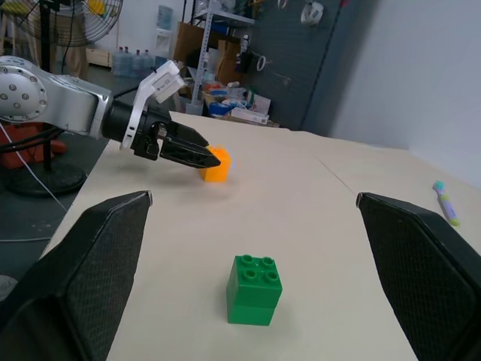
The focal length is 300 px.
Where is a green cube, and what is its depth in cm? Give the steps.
Position in the image: (255, 289)
Edge pixels: (252, 324), (256, 257)
Apparent span = sqrt((256 - 252)**2 + (324 - 257)**2) = 67 px
Physical span ~ 4.9 cm
Distance = focal length * physical span / apparent span = 300 * 4.9 / 67 = 21.9 cm
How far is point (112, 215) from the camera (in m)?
0.072
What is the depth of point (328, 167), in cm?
59.1
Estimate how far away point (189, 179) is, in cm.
41.2
